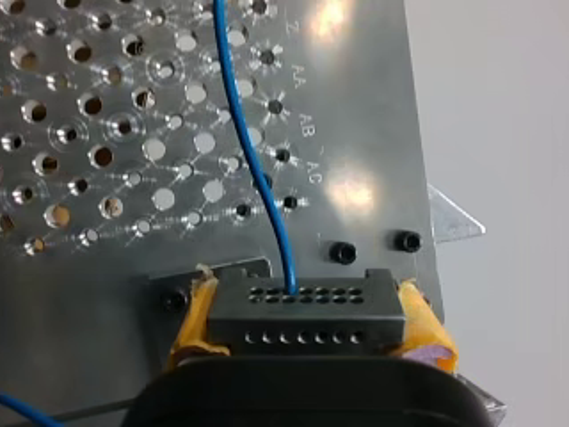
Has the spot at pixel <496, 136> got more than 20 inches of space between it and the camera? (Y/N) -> N
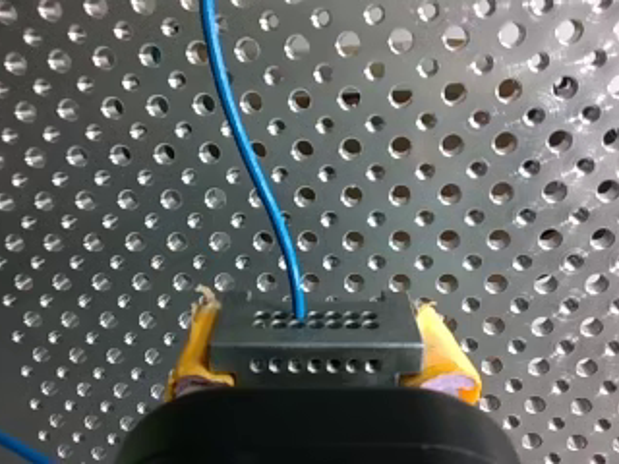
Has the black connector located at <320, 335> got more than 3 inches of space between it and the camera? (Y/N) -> Y
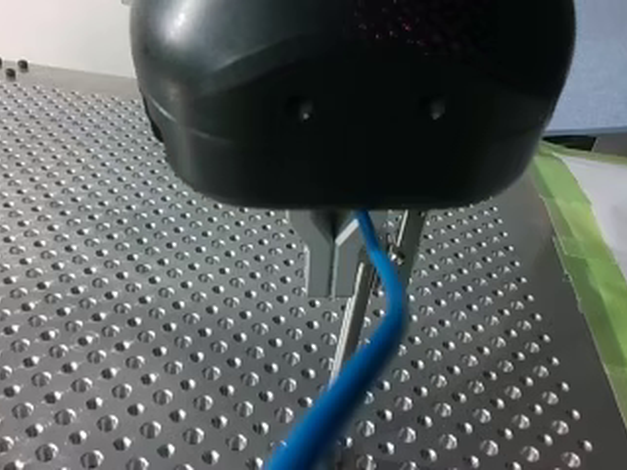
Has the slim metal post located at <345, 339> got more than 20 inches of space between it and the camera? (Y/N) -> N
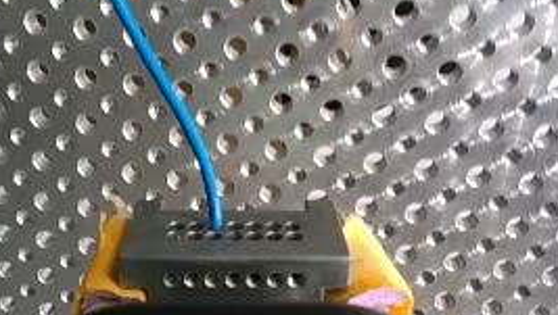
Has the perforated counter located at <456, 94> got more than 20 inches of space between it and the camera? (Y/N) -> N
